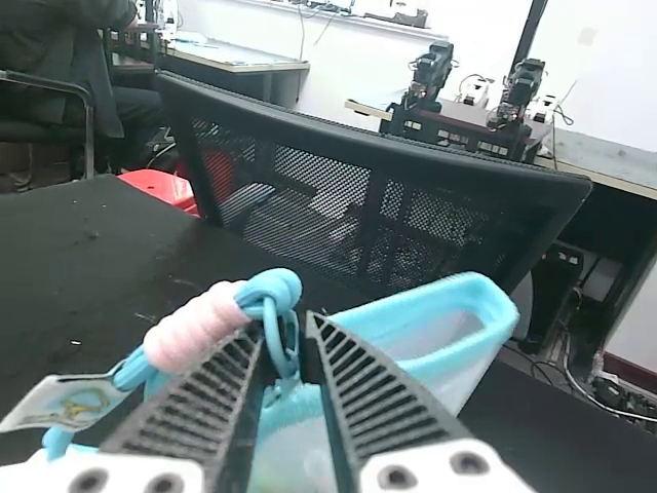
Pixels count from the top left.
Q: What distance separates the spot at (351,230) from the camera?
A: Estimated at 21.5 inches.
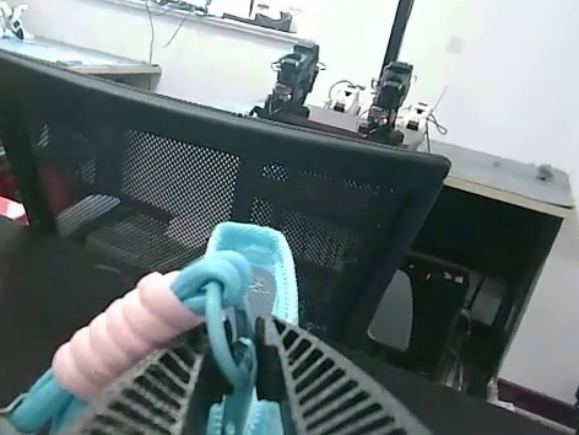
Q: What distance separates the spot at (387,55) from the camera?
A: Estimated at 56.7 inches.
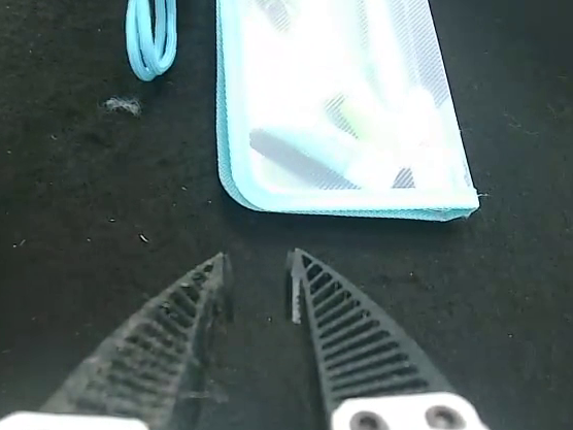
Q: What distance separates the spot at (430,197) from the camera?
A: Estimated at 9.8 inches.
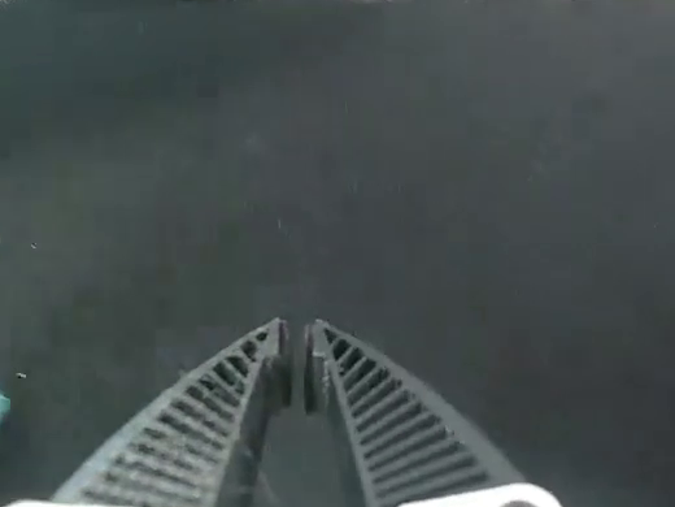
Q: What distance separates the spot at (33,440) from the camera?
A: Estimated at 9.7 inches.
